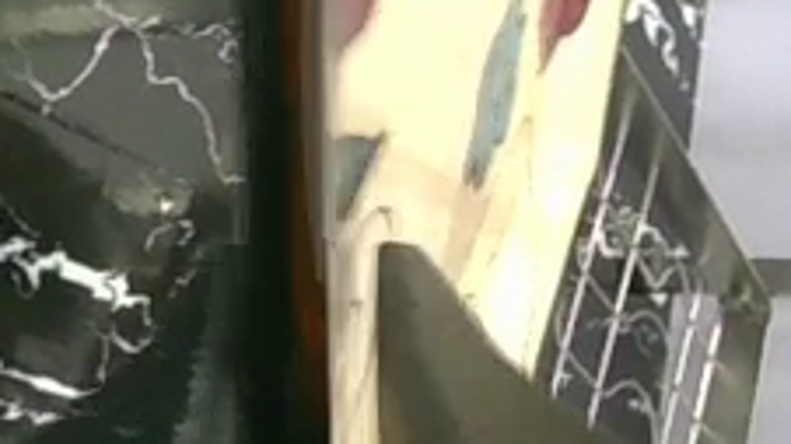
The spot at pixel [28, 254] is 0.000 m above the counter.
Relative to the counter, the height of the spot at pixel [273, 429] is 0.242 m.
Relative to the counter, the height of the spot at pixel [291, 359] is 0.244 m.
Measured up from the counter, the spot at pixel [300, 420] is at 0.243 m.
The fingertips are 0.227 m off the counter.
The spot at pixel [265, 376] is 0.242 m above the counter.
